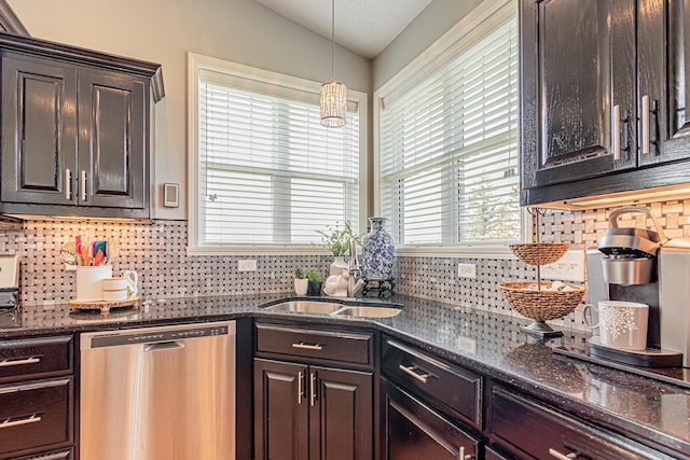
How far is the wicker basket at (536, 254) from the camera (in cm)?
143.6
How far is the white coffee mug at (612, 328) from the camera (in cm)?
107.6
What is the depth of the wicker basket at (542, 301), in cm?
137.0
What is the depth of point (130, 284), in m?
2.15
